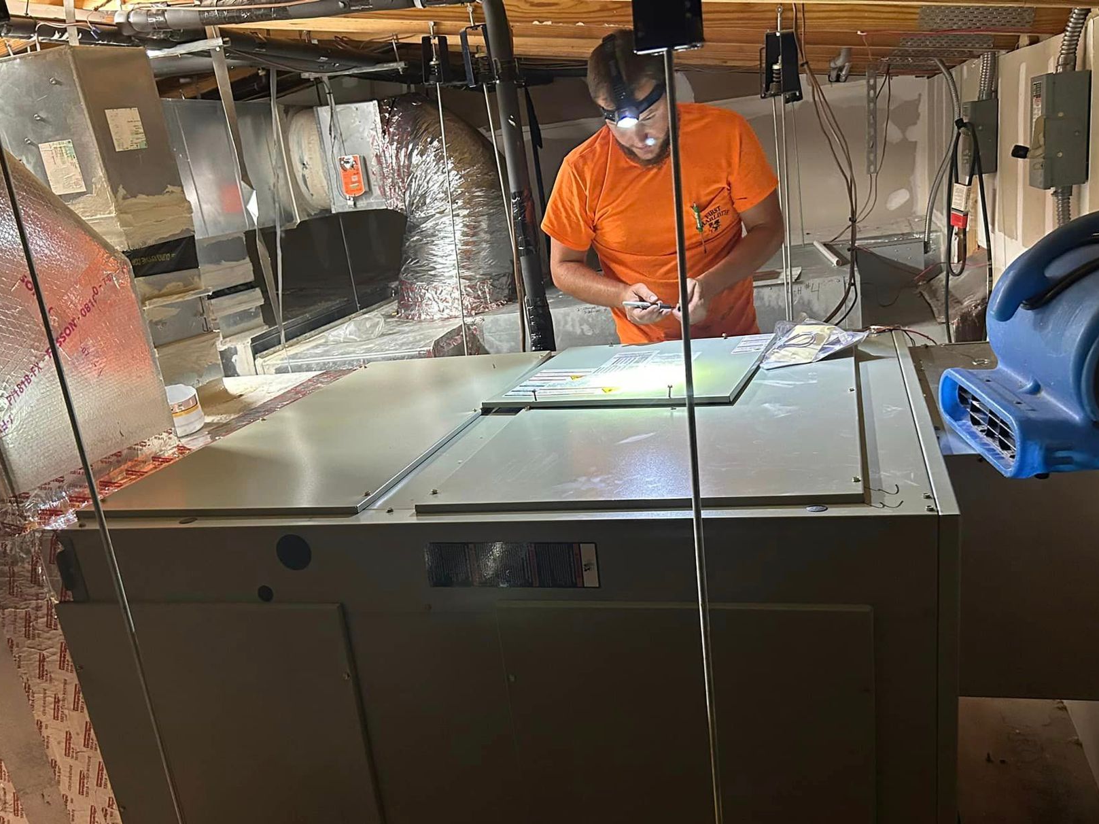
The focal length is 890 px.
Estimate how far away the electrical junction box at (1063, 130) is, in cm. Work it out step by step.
Endpoints: (1061, 71), (1057, 188)
Physical size ≈ 28.1 cm
Size in the image = sqrt((1061 - 1057)^2 + (188 - 71)^2) = 117 px
Depth = focal length * physical size / size in the image = 890 * 28.1 / 117 = 213.8 cm
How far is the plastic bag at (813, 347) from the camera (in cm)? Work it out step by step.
Endpoints: (768, 348), (866, 334)
Physical size ≈ 16.4 cm
Size in the image = sqrt((866 - 768)^2 + (348 - 334)^2) = 99 px
Depth = focal length * physical size / size in the image = 890 * 16.4 / 99 = 147.4 cm
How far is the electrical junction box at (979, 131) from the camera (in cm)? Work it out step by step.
Endpoints: (980, 99), (979, 173)
Physical size ≈ 25.9 cm
Size in the image = sqrt((980 - 979)^2 + (173 - 99)^2) = 74 px
Depth = focal length * physical size / size in the image = 890 * 25.9 / 74 = 311.5 cm
